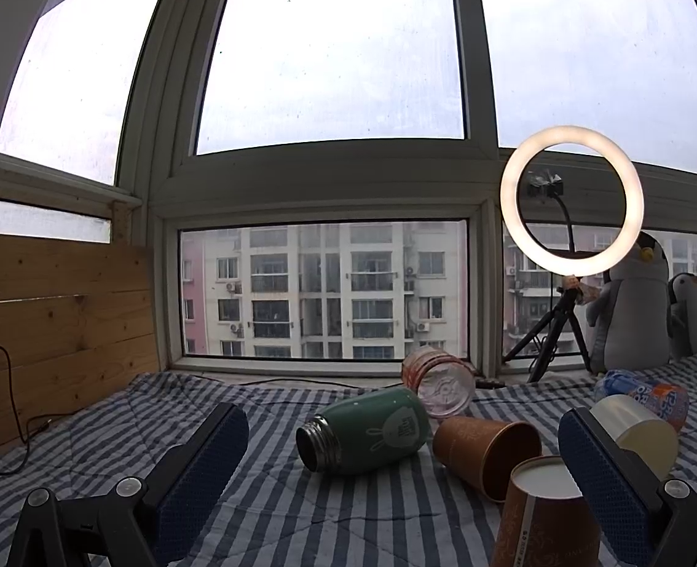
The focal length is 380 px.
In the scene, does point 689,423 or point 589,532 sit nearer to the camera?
point 589,532

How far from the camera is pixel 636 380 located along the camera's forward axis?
0.35 meters

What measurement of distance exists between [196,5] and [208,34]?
123 mm

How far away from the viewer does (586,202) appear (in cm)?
61.8

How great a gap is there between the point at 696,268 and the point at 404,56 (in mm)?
883

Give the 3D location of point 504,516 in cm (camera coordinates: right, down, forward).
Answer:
(8.0, 12.7, 16.5)

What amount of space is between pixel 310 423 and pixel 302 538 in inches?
4.66

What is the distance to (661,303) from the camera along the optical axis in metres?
0.55

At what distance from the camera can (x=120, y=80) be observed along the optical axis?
0.67m

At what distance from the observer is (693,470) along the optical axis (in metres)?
0.21

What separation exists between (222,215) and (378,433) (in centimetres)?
59.5

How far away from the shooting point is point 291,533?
244mm

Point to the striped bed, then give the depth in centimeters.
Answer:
(341, 551), 22.0 centimeters

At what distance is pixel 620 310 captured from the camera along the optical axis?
1.922 ft

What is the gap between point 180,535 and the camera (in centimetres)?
6.8

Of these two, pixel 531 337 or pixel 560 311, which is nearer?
pixel 560 311

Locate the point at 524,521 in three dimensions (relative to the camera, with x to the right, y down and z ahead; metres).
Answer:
(0.084, 0.119, 0.146)

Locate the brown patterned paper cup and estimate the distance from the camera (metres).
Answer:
[544,545], 0.136 metres
